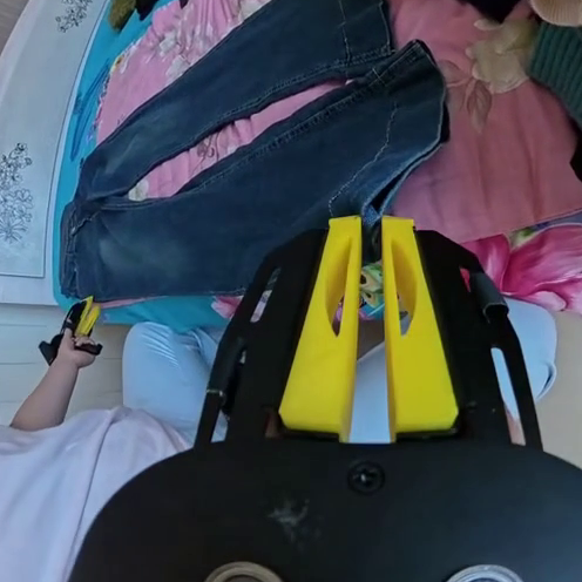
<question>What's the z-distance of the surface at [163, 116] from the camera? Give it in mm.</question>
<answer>Roughly 637 millimetres.</answer>
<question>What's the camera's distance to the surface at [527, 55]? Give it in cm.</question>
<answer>Somewhere near 19.2 centimetres.</answer>
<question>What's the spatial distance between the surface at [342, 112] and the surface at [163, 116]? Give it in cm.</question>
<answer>48.7 centimetres</answer>
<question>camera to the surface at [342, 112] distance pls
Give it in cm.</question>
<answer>I'd estimate 33.1 centimetres.</answer>
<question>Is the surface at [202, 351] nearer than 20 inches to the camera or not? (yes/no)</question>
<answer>No</answer>
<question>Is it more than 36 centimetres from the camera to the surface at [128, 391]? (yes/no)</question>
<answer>Yes</answer>
